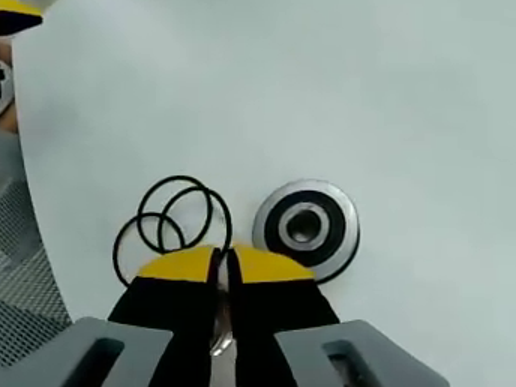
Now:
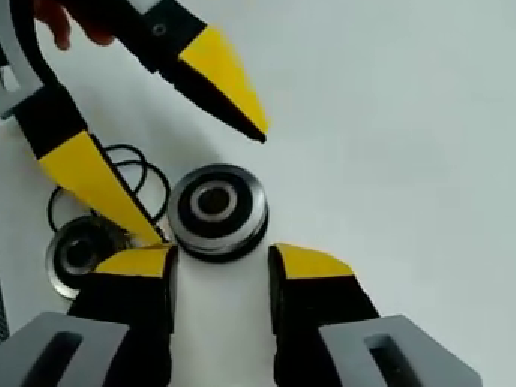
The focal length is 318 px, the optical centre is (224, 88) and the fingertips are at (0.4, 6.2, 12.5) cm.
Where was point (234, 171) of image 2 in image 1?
[313, 186]
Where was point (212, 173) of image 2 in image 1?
[292, 193]
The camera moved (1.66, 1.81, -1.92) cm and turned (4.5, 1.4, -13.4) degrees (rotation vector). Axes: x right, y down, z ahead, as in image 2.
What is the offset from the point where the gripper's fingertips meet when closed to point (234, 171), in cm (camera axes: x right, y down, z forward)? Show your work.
Same point in image 1: (313, 186)
Lens distortion: small
With the camera's turn undone = (313, 186) rotated by (-4.5, -1.4, 13.4) degrees = (279, 231)
Parallax in y = 231 − 171 = 60 px
Pixels from centre = 231 − 88 = 143 px
Depth = (focal length × move down − pixels from centre × move ahead) ÷ parallax = (318 × 1.81 − 143 × (-1.92)) ÷ 60 = (575.58 − (-274.56)) ÷ 60 = 850.14 ÷ 60 = 14.2 cm
Right of the camera = (x − centre x) × depth ÷ focal length = (234 − 224) × 14.2 ÷ 318 = 0.4 cm
Down from the camera = (y − centre y) × depth ÷ focal length = (171 − 88) × 14.2 ÷ 318 = 3.7 cm
From the fingertips = (right, down, depth) − fingertips = (0.4, 3.7, 14.2) − (0.4, 6.2, 12.5) = (0.0, -2.5, 1.7) cm
Is that point where the fingertips would close? no
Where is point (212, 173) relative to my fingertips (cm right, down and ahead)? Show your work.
Same point in image 1: (292, 193)
Lens distortion: small
With the camera's turn undone = (292, 193) rotated by (-4.5, -1.4, 13.4) degrees = (256, 233)
Parallax in y = 233 − 173 = 60 px
Pixels from centre = 233 − 88 = 145 px
Depth = (focal length × move down − pixels from centre × move ahead) ÷ parallax = (318 × 1.81 − 145 × (-1.92)) ÷ 60 = (575.58 − (-278.4)) ÷ 60 = 853.98 ÷ 60 = 14.2 cm
Right of the camera = (x − centre x) × depth ÷ focal length = (212 − 224) × 14.2 ÷ 318 = -0.5 cm
Down from the camera = (y − centre y) × depth ÷ focal length = (173 − 88) × 14.2 ÷ 318 = 3.8 cm
From the fingertips = (right, down, depth) − fingertips = (-0.5, 3.8, 14.2) − (0.4, 6.2, 12.5) = (-0.9, -2.4, 1.7) cm
Is that point where the fingertips would close? no
